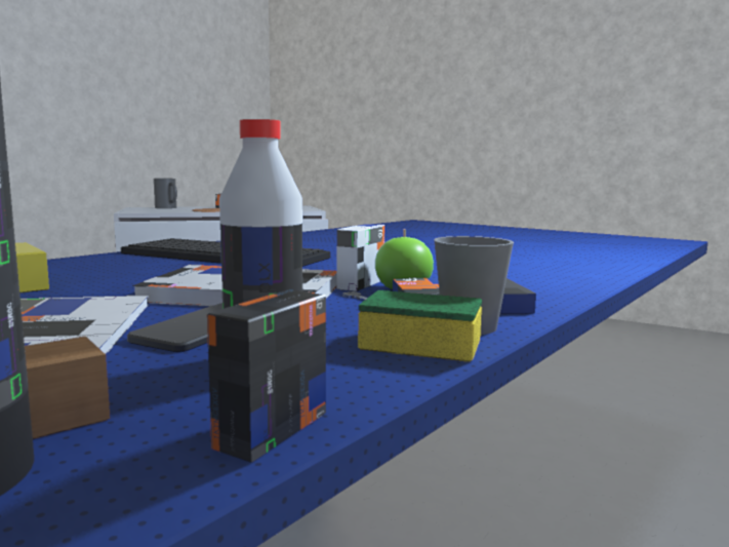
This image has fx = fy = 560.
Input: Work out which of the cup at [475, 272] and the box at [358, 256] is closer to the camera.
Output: cup
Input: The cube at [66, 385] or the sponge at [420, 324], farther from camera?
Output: sponge
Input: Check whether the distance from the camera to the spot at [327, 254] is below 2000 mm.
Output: Yep
